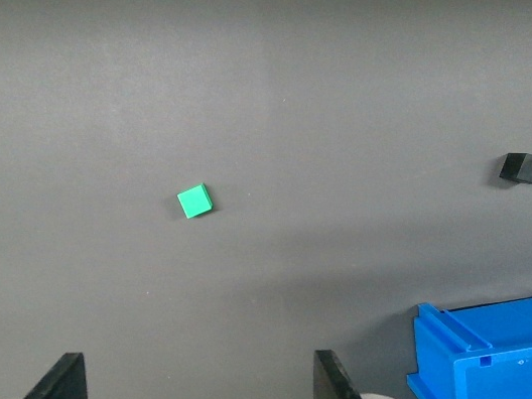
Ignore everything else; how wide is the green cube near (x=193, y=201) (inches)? I'd put it at 1.7 in.
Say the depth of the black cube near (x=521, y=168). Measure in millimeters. Estimated at 506 mm.
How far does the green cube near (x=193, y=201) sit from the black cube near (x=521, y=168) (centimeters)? It's about 43.6 cm.
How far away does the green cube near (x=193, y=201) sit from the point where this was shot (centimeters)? Somewhere near 55.1 cm.
